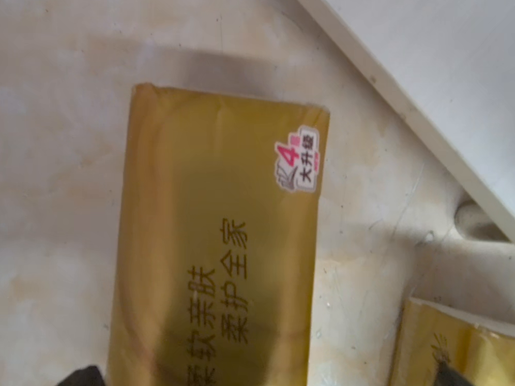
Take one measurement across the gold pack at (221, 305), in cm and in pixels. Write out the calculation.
Actual size ≈ 7.5 cm
Edges: (113, 293), (310, 316)
Size in the image = √((310 - 113)² + (316 - 293)²) = 198 px
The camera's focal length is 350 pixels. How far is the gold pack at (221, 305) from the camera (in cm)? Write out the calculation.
Depth = focal length · actual size / size in the image = 350 · 7.5 / 198 = 13.3 cm
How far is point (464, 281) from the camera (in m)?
0.216
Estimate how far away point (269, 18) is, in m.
0.219
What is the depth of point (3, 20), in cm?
20.6
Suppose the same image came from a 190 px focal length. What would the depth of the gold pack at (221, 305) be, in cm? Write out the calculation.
Depth = focal length · actual size / size in the image = 190 · 7.5 / 198 = 7.2 cm
